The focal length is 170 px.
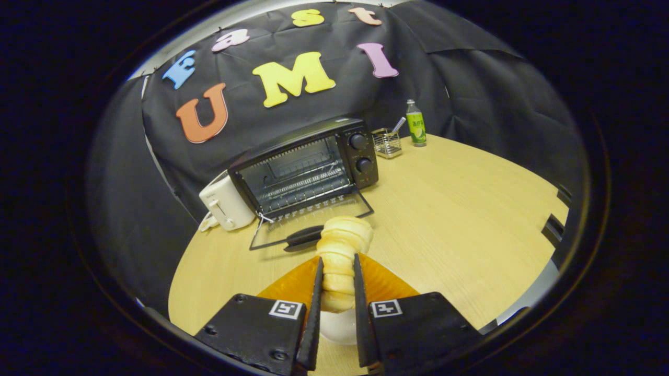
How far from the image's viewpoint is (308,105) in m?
0.652

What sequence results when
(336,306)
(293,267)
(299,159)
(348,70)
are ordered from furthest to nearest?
(348,70) → (299,159) → (293,267) → (336,306)

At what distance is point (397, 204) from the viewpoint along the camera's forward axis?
34.9 centimetres

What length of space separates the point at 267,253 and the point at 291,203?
0.153 m

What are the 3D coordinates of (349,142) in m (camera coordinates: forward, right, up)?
(0.348, 0.022, 0.119)

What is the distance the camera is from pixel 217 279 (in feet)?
0.822

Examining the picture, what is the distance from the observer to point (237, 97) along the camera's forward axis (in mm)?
540

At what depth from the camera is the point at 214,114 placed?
530mm

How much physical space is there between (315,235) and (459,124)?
108.4 cm

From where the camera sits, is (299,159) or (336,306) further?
(299,159)

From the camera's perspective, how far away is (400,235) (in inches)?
10.75

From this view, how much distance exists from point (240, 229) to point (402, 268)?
442 mm

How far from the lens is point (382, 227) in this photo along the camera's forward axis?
30.4cm

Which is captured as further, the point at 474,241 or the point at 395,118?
the point at 395,118

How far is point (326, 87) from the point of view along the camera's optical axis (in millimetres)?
634

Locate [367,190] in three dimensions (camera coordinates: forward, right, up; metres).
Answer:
(0.431, 0.072, -0.001)

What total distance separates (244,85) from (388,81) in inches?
28.06

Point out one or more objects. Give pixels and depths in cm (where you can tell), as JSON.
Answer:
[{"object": "pale ridged pastry", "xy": [342, 250], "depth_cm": 13.2}, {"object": "wire basket", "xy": [387, 142]}, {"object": "black toaster oven", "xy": [308, 167]}, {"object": "round wooden table", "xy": [460, 219], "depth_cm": 24.8}, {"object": "green bottle", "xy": [416, 124], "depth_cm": 51.6}, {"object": "white toaster", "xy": [226, 202], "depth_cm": 37.4}]
